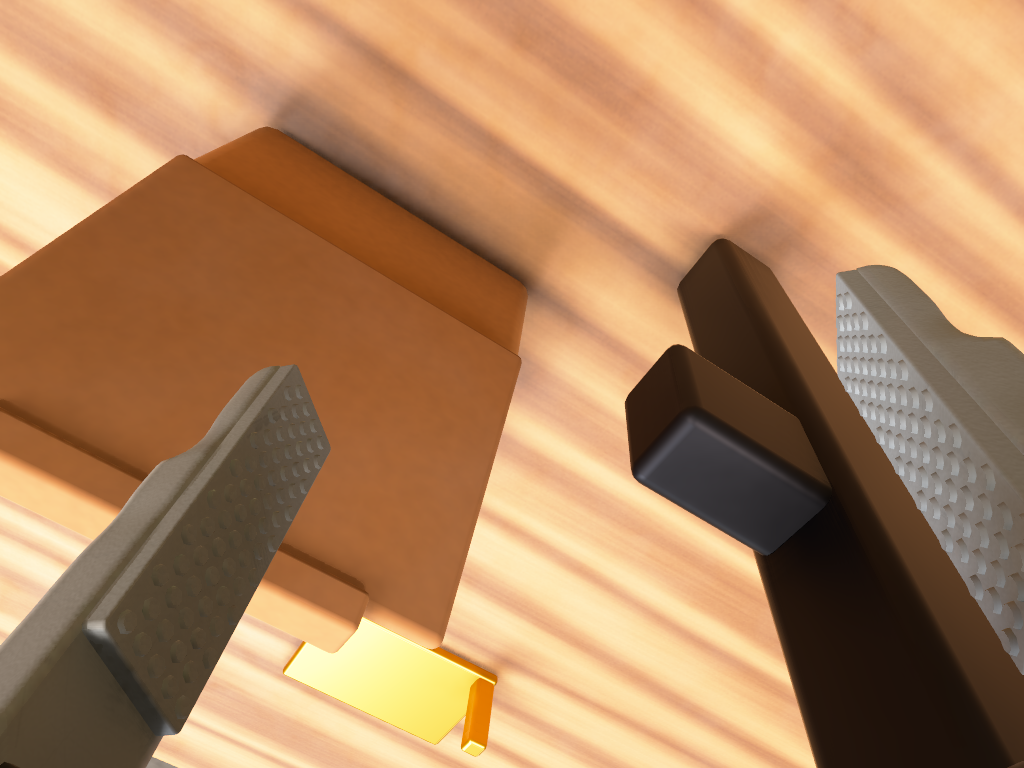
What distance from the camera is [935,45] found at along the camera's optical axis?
0.999 ft

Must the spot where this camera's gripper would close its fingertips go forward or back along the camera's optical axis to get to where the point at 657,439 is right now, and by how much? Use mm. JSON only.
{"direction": "forward", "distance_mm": 32}

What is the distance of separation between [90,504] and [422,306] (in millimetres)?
139

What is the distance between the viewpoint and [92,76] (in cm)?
34.0

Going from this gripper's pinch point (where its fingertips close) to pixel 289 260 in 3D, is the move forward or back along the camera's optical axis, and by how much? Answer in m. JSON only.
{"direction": "forward", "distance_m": 0.107}

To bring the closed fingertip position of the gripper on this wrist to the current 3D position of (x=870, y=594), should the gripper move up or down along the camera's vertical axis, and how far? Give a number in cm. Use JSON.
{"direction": "down", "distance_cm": 4.7}

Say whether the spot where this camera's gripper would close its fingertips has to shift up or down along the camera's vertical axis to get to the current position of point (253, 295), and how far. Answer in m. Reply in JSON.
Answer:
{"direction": "up", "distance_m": 0.025}

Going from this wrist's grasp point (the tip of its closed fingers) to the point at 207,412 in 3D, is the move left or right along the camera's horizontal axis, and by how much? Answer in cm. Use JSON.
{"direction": "left", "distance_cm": 9.1}

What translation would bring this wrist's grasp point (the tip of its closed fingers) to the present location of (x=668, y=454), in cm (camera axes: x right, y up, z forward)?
(2.9, -2.0, 3.1)

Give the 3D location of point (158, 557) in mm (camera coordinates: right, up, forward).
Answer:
(-49, -24, 102)

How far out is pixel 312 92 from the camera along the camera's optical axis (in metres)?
0.335

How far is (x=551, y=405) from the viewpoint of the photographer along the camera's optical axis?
1.330 ft

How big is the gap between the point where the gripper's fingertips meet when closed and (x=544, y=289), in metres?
0.231

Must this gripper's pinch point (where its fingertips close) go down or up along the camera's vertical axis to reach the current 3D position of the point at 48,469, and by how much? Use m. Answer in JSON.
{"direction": "down", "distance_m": 0.022}

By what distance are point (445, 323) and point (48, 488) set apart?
0.145 metres

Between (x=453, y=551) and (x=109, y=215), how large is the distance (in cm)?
14.6

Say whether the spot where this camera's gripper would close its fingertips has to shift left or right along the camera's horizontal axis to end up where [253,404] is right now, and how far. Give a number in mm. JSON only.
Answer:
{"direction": "left", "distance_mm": 58}

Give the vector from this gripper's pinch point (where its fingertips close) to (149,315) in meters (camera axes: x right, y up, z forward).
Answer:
(-0.112, 0.017, 0.061)

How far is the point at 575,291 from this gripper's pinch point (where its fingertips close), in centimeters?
23.1

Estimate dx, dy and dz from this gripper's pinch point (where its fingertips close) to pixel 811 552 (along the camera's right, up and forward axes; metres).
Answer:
(0.063, -0.043, 0.030)
